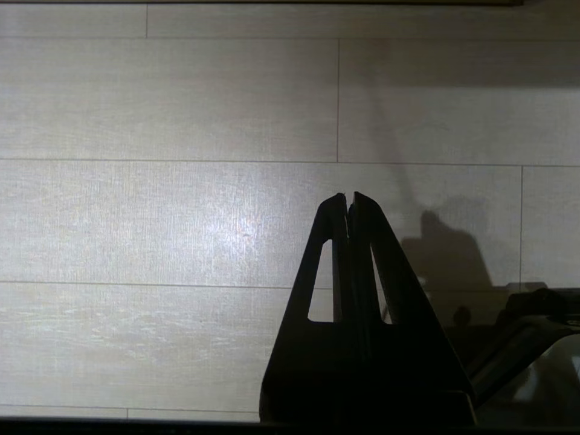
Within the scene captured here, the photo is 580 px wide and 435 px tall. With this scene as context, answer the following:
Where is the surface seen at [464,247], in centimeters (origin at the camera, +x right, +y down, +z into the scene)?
(26.9, 4.6, 59.2)

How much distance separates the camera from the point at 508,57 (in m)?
0.59

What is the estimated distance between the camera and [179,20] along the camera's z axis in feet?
2.08

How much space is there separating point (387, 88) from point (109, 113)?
0.44 m

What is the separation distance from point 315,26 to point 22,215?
555 mm

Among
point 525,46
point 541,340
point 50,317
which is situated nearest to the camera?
point 541,340

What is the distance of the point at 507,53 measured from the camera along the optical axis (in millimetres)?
589

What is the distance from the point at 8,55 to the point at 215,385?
0.62m

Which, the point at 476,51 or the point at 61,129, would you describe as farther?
the point at 61,129

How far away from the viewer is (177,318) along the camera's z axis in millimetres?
628

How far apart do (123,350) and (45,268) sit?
0.18 m

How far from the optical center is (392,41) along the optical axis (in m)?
0.60

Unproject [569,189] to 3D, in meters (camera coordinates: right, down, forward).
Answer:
(0.429, -0.043, 0.578)

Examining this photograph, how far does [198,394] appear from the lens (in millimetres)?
626

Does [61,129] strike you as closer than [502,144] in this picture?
No

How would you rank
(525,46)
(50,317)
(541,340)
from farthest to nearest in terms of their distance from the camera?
(50,317) → (525,46) → (541,340)

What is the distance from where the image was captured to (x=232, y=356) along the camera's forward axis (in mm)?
620

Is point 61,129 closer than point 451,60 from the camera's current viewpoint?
No

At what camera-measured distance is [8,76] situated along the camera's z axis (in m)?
0.66

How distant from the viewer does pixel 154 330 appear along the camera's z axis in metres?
0.63

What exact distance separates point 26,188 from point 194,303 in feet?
1.08

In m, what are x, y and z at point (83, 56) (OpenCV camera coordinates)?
(-0.329, -0.257, 0.648)

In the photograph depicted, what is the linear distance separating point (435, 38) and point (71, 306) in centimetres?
71.2
